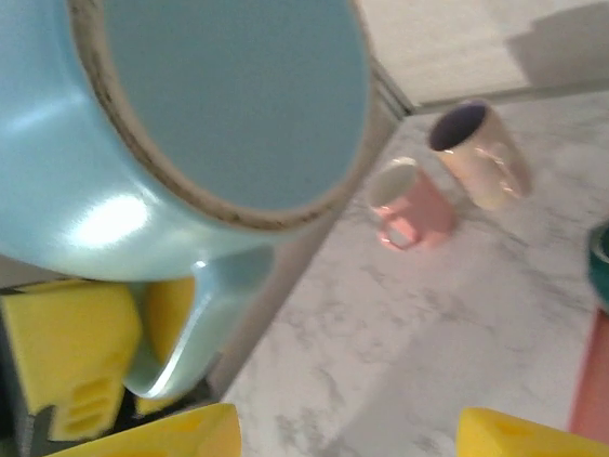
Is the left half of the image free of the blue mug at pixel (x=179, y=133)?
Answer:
no
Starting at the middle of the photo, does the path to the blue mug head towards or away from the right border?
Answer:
away from
